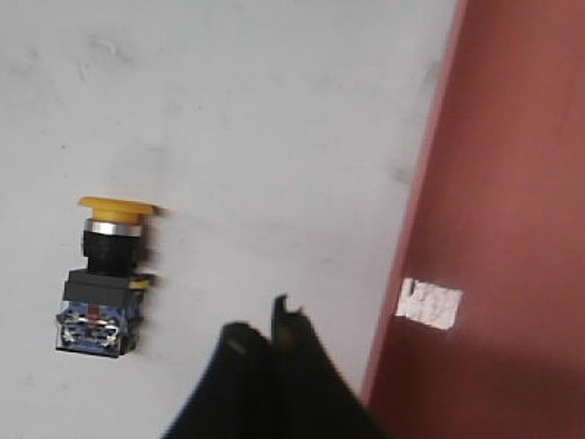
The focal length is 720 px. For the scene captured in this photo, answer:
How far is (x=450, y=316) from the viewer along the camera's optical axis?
36.1 cm

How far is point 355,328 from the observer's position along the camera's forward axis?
14.44 inches

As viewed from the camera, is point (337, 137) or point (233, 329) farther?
point (337, 137)

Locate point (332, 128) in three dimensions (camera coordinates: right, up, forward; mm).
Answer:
(21, 47, 375)

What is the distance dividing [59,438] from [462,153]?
0.828 feet

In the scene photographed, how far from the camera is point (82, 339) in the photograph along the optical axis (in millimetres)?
351

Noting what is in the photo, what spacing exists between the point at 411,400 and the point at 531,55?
18.0 cm

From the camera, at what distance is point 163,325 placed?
37.7 cm

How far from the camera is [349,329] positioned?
0.367 metres

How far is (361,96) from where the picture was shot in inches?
14.73

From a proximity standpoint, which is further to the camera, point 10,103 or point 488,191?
point 10,103

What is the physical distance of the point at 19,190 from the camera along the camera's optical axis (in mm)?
387

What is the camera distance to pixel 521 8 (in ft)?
1.202

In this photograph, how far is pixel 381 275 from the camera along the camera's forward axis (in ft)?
1.204

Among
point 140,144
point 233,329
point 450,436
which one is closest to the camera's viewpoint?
point 233,329

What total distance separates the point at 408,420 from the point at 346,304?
61 millimetres

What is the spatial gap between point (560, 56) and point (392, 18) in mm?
85

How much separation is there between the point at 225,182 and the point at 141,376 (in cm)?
10.9

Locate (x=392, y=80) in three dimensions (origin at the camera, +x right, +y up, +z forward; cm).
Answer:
(5.1, 7.2, 37.3)

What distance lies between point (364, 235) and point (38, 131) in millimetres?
185

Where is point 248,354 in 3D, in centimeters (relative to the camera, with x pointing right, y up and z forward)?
(-0.6, -1.8, 10.0)

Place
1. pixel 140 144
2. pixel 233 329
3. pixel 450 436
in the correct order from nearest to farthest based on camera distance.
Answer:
pixel 233 329, pixel 450 436, pixel 140 144
